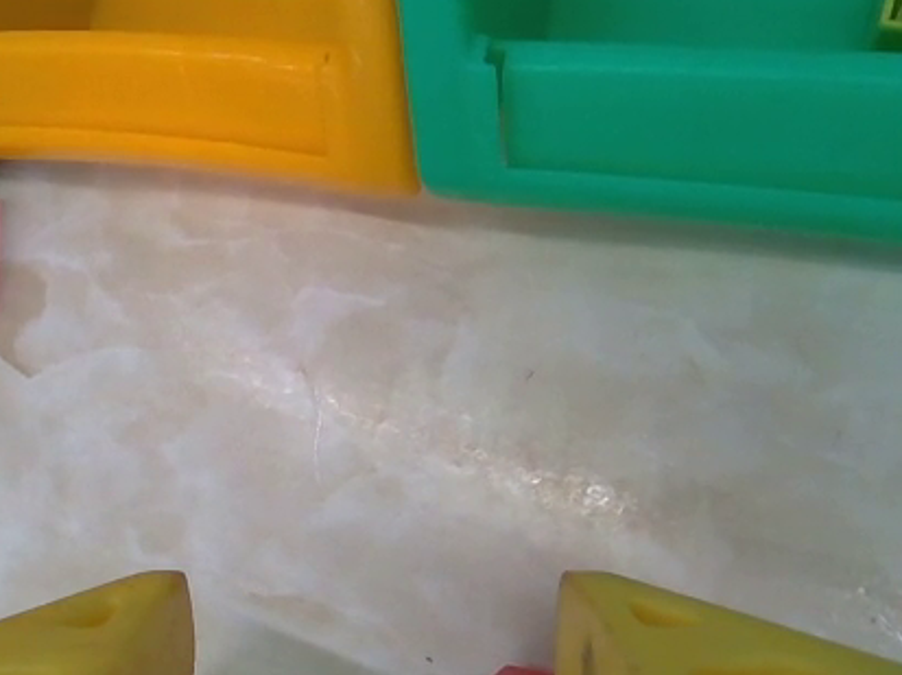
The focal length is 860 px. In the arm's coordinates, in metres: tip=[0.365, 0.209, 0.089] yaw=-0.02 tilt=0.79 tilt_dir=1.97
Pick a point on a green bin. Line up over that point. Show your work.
Green bin: at (721, 110)
Where the gripper would land: (527, 573)
Error right in the picture ≈ 0.042 m
Error up in the picture ≈ 0.068 m
Picture right, in the arm's axes = (cos(yaw), sin(yaw)) = (cos(-0.02), sin(-0.02)) = (1.000, -0.020)
Picture up, in the arm's axes = (-sin(yaw), cos(yaw)) = (0.020, 1.000)
Move = error right * picture right + error up * picture up = 0.042 * (1.000, -0.020) + 0.068 * (0.020, 1.000) = (0.043, 0.067) m
New position = tip + move = (0.365, 0.209) + (0.043, 0.067) = (0.408, 0.276) m
Distance to move = sqrt(0.043^2 + 0.067^2) = 0.080 m
Lined up before moving (within 0.02 m)? 0.080 >= 0.02, so no
